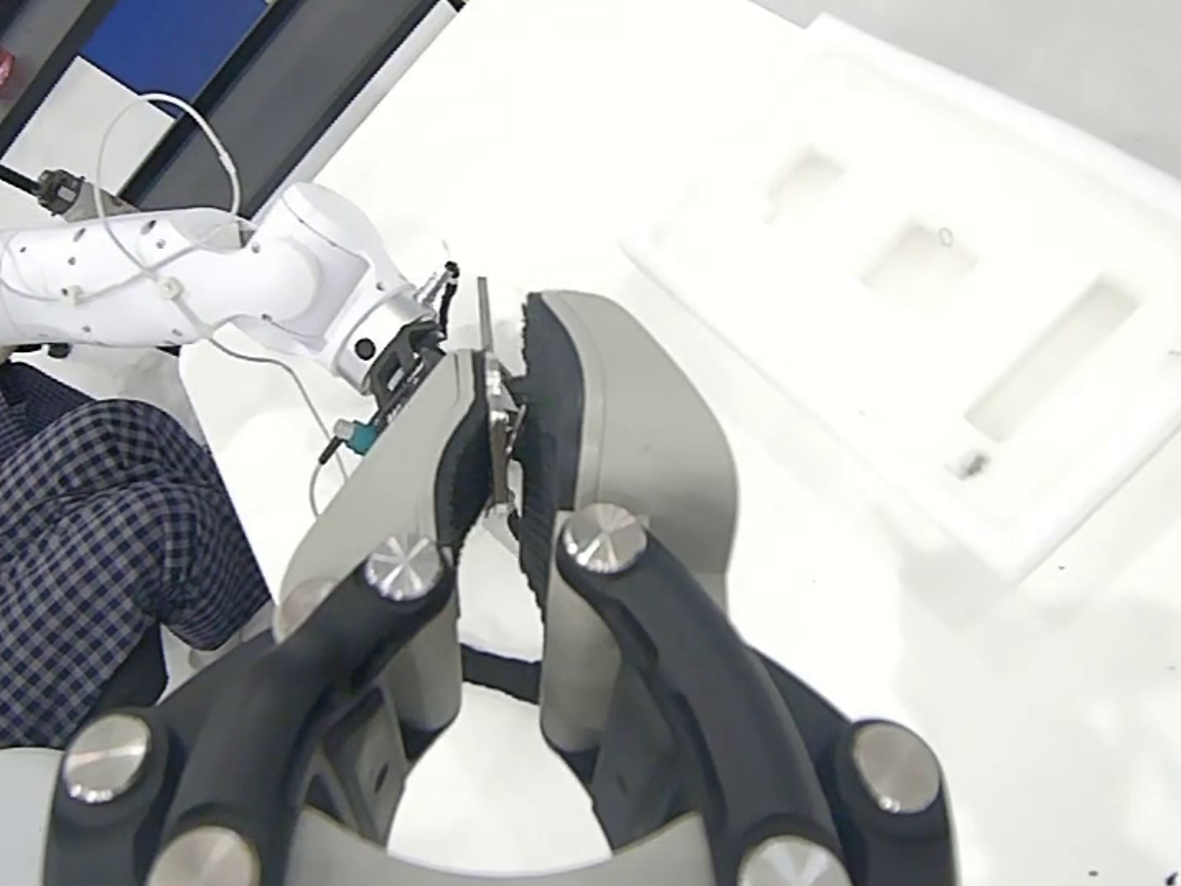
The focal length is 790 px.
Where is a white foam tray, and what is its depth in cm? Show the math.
Pixel: (984, 293)
Opposite edges: (782, 92), (1170, 432)
Apparent size = sqrt((1170 - 782)**2 + (432 - 92)**2) = 516 px
Actual size ~ 29.1 cm
Depth = focal length * actual size / apparent size = 790 * 29.1 / 516 = 44.6 cm
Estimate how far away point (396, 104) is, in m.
0.775
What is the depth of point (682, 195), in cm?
52.0
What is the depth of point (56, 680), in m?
0.896
